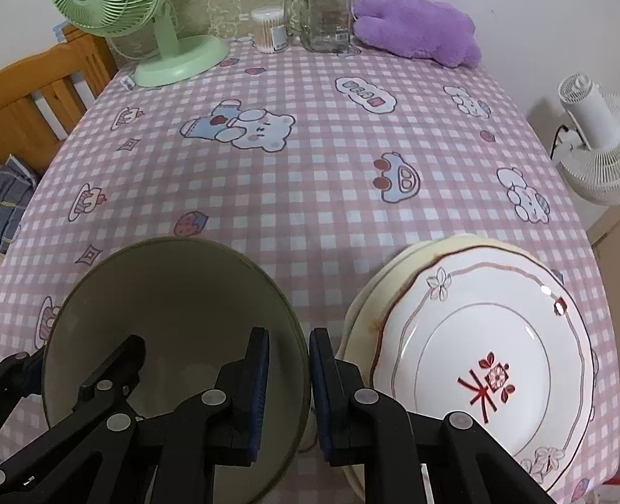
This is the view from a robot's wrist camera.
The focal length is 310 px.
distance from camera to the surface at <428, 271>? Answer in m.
Somewhere near 0.180 metres.
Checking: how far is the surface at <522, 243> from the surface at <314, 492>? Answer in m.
It's about 0.281 metres.
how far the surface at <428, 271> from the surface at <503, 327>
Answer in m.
Roughly 0.078 metres.
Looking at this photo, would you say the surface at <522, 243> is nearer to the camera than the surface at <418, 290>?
no
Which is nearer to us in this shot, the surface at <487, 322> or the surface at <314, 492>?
The closer one is the surface at <314, 492>.
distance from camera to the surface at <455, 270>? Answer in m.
It's about 0.182 metres away.
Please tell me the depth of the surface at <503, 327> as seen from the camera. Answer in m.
0.184 metres or so.
